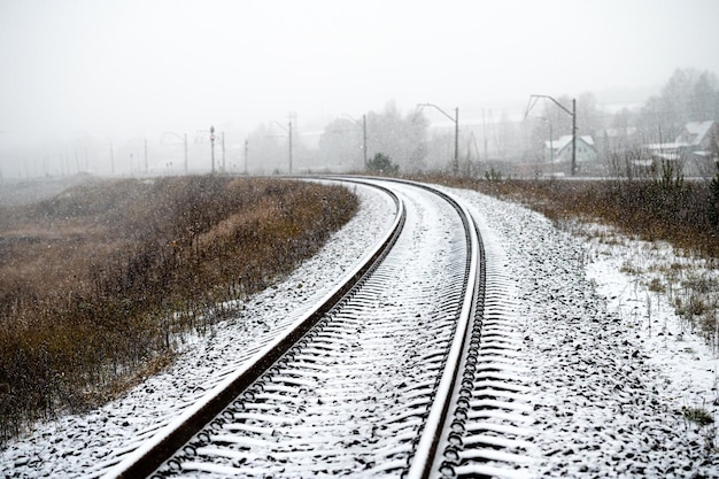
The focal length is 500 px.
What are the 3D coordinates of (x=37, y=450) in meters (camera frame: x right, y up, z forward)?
(-2.52, -1.65, 3.92)

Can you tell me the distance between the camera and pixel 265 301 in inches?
323

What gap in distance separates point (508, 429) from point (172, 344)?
4.93 metres

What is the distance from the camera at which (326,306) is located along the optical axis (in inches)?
261

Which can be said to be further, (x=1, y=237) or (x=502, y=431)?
(x=1, y=237)

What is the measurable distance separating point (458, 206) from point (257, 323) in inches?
454

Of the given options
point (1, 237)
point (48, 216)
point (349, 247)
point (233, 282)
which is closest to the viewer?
point (233, 282)

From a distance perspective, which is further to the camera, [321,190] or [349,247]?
[321,190]

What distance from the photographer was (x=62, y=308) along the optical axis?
1040cm

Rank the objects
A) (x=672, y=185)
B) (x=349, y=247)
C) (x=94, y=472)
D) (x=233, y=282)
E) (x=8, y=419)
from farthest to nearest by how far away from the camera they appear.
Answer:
(x=672, y=185) > (x=349, y=247) > (x=233, y=282) > (x=8, y=419) > (x=94, y=472)

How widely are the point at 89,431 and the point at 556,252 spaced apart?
9454mm

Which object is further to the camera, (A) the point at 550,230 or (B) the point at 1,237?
(B) the point at 1,237

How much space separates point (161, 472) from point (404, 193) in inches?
776

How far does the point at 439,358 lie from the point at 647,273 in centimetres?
605

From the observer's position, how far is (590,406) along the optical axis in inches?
162

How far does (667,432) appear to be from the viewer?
12.3 feet

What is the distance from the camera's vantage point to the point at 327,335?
5848 mm

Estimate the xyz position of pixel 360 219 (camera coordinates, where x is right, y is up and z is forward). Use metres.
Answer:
(0.02, 0.63, 16.16)

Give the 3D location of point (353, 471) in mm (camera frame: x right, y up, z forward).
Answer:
(-41, -1521, 3287)

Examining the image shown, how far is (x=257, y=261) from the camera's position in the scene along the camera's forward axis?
11.1m

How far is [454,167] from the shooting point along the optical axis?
3566 centimetres

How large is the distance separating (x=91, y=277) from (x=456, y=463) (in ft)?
44.6

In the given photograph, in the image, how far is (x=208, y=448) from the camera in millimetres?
3477
